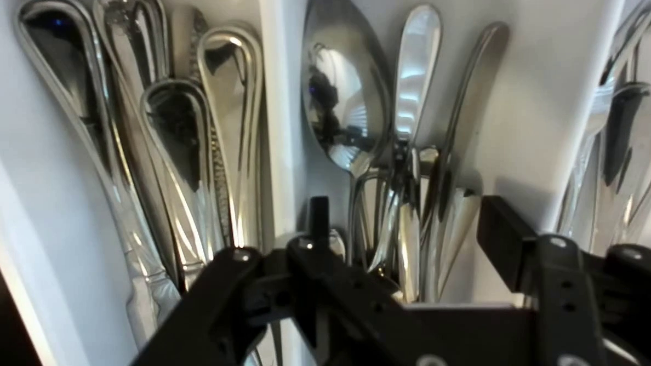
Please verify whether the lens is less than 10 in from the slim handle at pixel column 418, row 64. Yes.
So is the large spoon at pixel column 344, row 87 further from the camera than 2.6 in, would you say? Yes.
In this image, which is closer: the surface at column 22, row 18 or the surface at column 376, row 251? The surface at column 22, row 18.
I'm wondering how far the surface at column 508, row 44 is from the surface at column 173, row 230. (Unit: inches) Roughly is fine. About 6 in.
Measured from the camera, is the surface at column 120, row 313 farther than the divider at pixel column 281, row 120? Yes.
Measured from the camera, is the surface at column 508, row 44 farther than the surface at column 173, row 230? No.
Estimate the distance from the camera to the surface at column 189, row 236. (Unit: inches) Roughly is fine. About 7 in.
